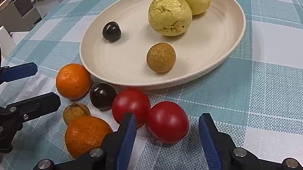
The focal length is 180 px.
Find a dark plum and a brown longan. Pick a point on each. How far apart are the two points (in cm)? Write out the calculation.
Dark plum: at (111, 30), depth ≈ 21.3 cm
Brown longan: at (161, 57), depth ≈ 15.8 cm
Gap across the image ≈ 7.6 cm
Depth gap = 21.3 - 15.8 = 5.5 cm
Straight-line distance = √(gap across the image² + depth gap²) = √(7.6² + 5.5²) = 9.4 cm
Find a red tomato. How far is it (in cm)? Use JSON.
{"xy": [168, 121], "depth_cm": 11.7}
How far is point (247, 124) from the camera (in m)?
0.128
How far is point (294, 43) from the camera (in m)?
0.171
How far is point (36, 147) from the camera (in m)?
0.147
